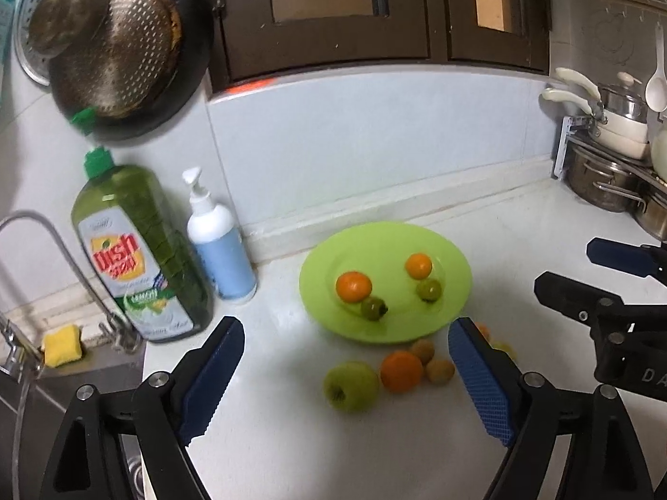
Operator: How far is the lime green plate from me, looking through this camera? In millimeters, please. Format: JSON
Robot: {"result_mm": 350}
Operator: How far is the green apple from me, looking through this camera? In millimeters, please. Format: JSON
Robot: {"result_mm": 226}
Operator: Measure the width of the lime green plate from the image. In millimeters, please. Format: JSON
Robot: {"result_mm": 220}
Operator: Find the distance between the lime green plate at (x=454, y=280) and the green apple at (x=351, y=385). In millimeters, please. Format: JSON
Robot: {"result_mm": 196}
